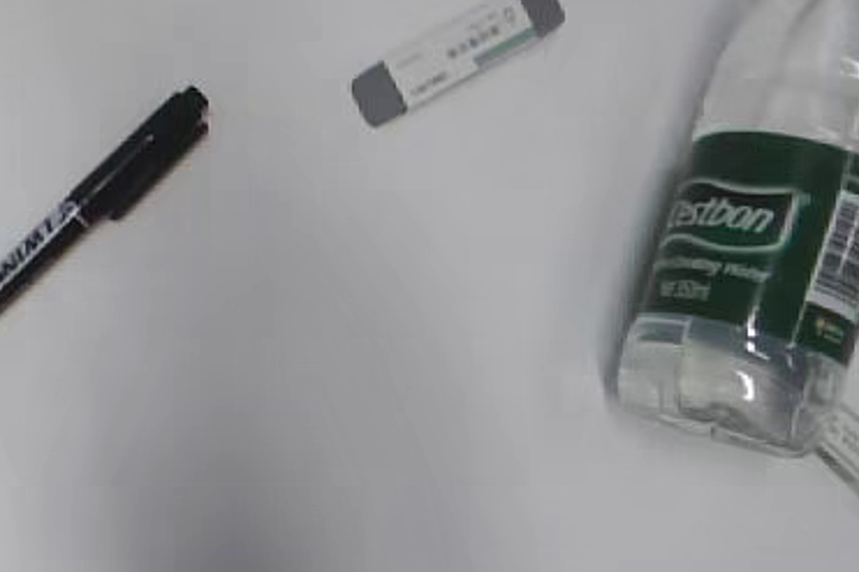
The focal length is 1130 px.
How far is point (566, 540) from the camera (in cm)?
35.7
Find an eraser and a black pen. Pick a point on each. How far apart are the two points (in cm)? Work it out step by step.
Eraser: pixel (459, 54), depth: about 33.5 cm
Black pen: pixel (21, 269), depth: about 32.1 cm
Gap in the image plane: about 14.1 cm
Depth gap = 33.5 - 32.1 = 1.4 cm
Distance = sqrt(gap in the image plane^2 + depth gap^2) = sqrt(14.1^2 + 1.4^2) = 14.2 cm
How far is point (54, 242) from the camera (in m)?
0.322
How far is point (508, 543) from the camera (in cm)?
35.4
